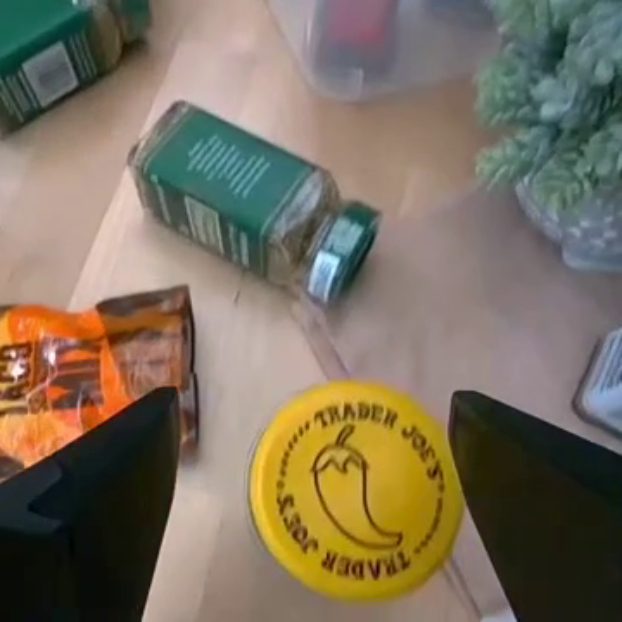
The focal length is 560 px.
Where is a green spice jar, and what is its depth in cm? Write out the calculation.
Pixel: (239, 196)
Edges: (222, 255), (276, 147)
Size in pixels = √((276 - 222)² + (255 - 147)²) = 121 px
Physical size ≈ 5.3 cm
Distance from the camera = focal length · physical size / size in pixels = 560 · 5.3 / 121 = 24.5 cm
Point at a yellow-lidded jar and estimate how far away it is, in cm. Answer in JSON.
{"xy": [355, 482], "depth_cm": 12.3}
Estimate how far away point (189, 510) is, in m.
0.227
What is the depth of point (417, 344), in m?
0.251
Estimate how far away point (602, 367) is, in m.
0.234
